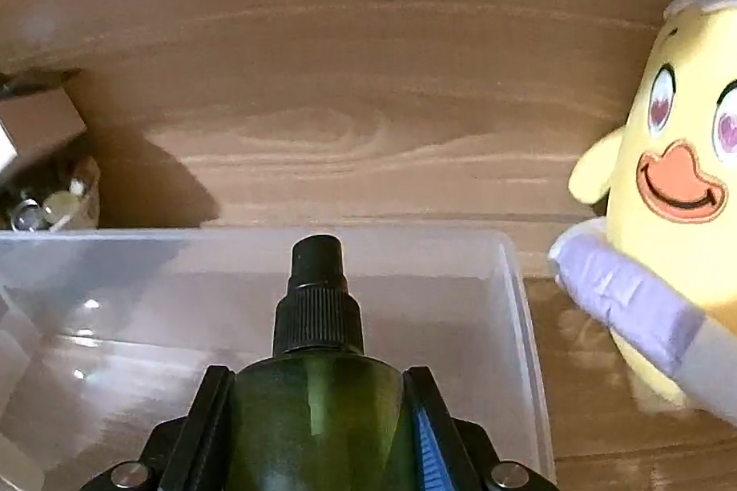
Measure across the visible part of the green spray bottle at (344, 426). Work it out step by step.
Real size ≈ 3.7 cm
Endpoints: (232, 426), (412, 426)
Size in the image = 412 - 232 = 180 px
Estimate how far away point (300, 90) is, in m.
0.260
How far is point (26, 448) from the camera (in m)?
0.202
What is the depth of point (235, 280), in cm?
20.2
